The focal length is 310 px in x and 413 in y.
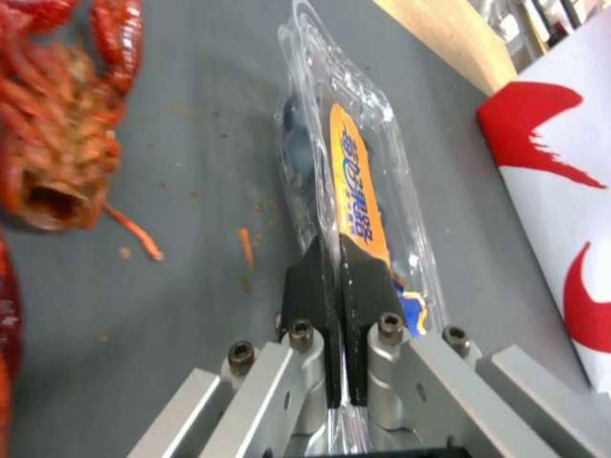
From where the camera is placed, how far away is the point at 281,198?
0.174 metres

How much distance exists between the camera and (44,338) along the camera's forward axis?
0.098 m

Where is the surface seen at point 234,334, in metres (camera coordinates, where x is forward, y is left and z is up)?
(0.135, 0.030, -0.033)

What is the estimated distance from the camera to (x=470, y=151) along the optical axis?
0.366 meters

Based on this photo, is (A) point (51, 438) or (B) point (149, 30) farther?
(B) point (149, 30)

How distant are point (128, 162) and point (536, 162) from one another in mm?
422

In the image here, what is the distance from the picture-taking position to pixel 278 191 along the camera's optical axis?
17.4 cm

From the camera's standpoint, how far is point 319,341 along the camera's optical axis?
0.304ft

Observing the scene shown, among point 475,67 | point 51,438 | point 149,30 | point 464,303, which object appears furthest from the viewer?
point 475,67

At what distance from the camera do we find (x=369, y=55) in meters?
0.290

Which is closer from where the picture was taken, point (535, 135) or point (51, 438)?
point (51, 438)

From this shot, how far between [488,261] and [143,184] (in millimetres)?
306

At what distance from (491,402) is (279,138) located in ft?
0.455

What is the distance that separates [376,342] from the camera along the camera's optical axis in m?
0.090

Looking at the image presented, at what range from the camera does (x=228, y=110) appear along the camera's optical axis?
0.171 m

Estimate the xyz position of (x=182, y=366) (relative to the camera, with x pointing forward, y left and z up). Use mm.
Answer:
(119, 47, -39)

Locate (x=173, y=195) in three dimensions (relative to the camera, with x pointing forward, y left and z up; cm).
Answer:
(13.8, 5.8, 1.3)

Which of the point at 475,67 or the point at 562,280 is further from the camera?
the point at 475,67

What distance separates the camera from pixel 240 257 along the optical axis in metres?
0.148

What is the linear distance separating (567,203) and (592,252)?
0.045m

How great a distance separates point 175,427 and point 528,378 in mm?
79

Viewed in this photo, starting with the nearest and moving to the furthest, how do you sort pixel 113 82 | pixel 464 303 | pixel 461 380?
pixel 461 380, pixel 113 82, pixel 464 303
